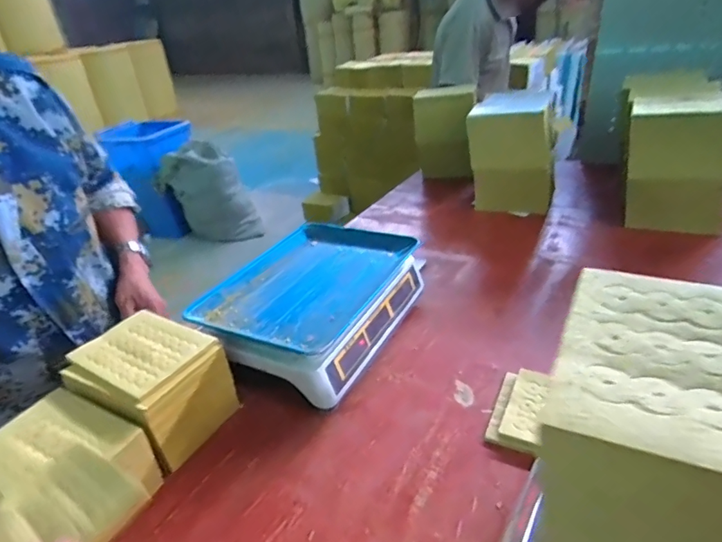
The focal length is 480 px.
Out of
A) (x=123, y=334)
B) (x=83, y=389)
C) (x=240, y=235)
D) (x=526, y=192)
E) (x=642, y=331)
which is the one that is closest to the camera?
(x=642, y=331)

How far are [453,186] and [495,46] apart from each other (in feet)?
1.805

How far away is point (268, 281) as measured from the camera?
73.8 centimetres

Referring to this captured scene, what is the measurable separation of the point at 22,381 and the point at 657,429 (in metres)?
0.818

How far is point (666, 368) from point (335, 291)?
0.525 metres

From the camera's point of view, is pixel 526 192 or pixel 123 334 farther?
pixel 526 192

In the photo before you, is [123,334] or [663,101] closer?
[123,334]

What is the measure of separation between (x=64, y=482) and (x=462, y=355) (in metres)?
0.497

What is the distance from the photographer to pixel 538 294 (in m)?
0.814

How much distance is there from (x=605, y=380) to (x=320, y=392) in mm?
438

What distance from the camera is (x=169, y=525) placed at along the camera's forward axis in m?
0.516

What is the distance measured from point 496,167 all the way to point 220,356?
0.721 meters

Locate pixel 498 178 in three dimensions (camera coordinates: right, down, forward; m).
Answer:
(0.303, -0.204, 1.060)

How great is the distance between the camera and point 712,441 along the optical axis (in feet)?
0.560

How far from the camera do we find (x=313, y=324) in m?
0.642

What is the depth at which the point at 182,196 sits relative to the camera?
2745 mm

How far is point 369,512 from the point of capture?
505 mm

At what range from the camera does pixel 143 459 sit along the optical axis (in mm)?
525

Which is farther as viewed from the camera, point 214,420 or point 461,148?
point 461,148

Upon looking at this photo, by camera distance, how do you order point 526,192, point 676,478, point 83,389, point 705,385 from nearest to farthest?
point 676,478
point 705,385
point 83,389
point 526,192

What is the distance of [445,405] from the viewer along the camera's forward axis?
0.621 metres

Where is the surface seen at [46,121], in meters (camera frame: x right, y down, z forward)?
(-0.449, -0.212, 0.685)

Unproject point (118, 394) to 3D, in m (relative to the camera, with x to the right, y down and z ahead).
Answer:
(-0.273, 0.139, 0.542)
